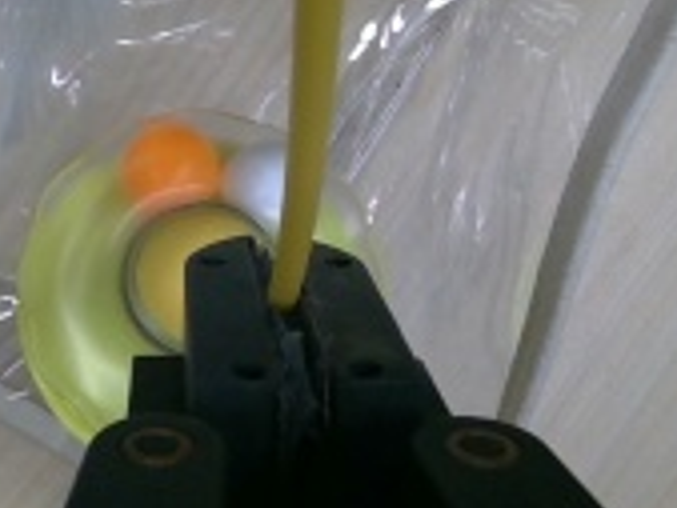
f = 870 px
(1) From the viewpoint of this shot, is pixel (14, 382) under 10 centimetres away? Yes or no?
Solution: No.
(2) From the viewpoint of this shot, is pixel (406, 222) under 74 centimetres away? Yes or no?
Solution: Yes.
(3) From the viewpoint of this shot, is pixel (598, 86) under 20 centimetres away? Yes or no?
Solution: No.
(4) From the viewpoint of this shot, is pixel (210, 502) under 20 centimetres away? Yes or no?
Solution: Yes.
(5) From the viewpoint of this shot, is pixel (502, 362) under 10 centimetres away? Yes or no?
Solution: No.
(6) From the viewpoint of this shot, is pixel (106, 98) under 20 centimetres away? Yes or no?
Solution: No.
